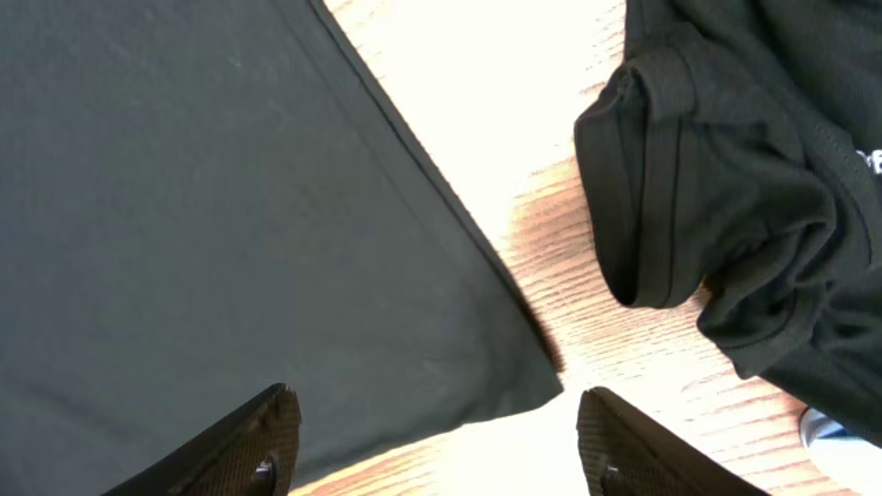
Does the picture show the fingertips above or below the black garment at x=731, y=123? In the picture, the fingertips are below the black garment at x=731, y=123.
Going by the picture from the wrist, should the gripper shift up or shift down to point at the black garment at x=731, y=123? It's up.
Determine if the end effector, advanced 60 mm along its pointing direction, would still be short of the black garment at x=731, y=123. Yep.
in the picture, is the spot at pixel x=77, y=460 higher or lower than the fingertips In the picture, the spot at pixel x=77, y=460 appears lower than the fingertips.
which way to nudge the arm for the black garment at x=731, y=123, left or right Right, as far as I can tell.
